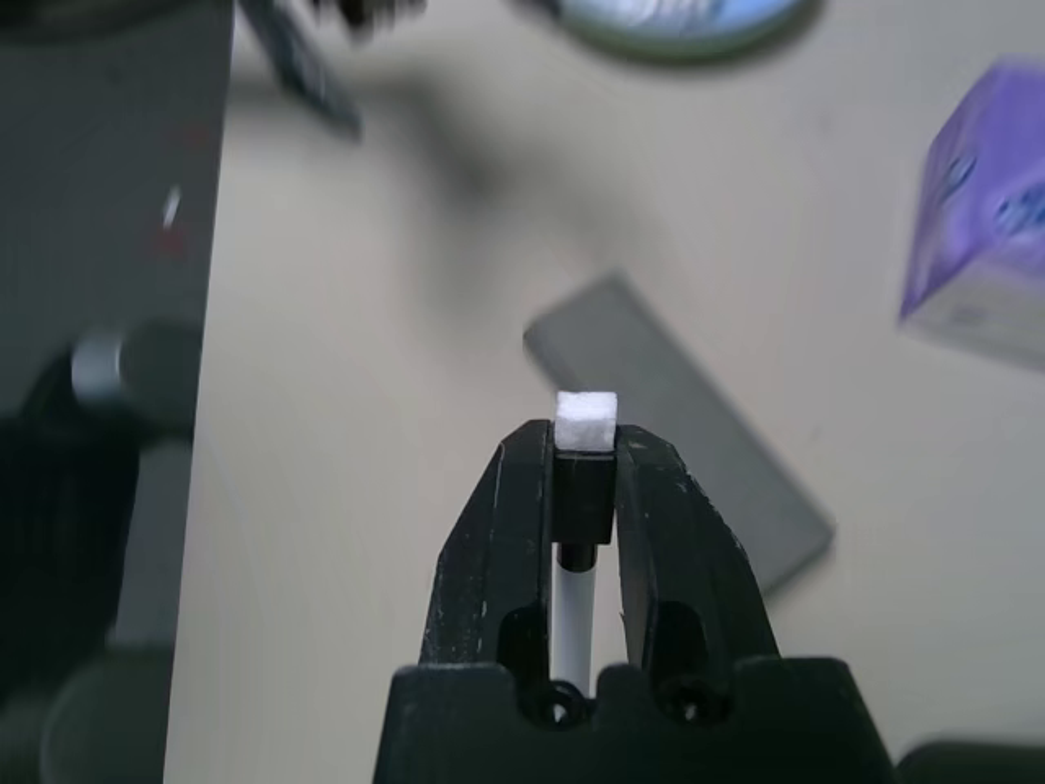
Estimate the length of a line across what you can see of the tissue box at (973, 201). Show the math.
Actual size ≈ 13.0 cm
Endpoints: (973, 87), (973, 348)
Size in pixels = 348 - 87 = 261 px
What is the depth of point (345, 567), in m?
0.275
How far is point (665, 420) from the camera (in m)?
0.272
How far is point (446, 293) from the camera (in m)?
0.329
